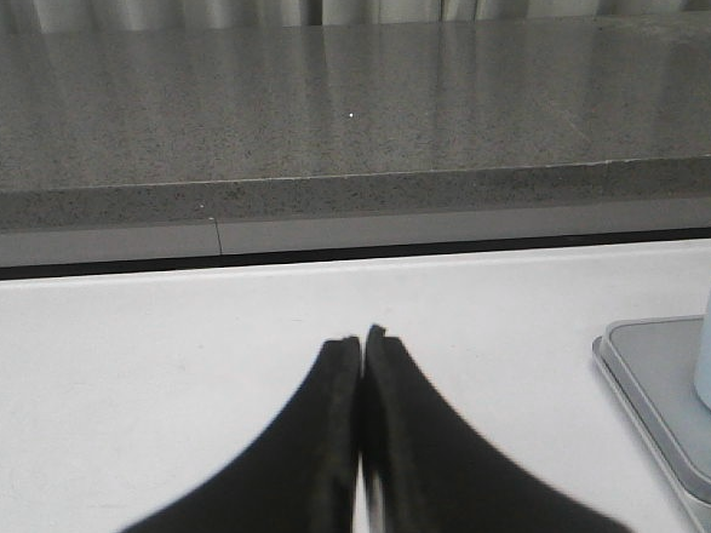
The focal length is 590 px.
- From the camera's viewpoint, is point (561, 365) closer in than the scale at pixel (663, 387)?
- no
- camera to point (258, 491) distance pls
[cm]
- 6.9 cm
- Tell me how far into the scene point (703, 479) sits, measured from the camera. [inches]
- 13.6 in
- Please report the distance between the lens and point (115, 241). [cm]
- 58.0 cm
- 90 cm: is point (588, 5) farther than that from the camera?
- yes
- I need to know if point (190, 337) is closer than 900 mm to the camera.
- yes
